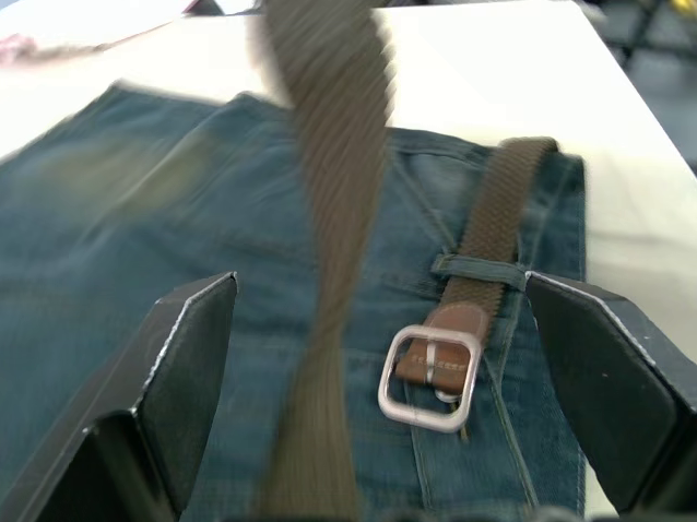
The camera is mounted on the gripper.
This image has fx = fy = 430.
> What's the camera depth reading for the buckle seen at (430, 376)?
around 190mm
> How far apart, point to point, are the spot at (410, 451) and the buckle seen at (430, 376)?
around 32mm
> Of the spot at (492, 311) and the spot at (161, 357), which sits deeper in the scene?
the spot at (492, 311)
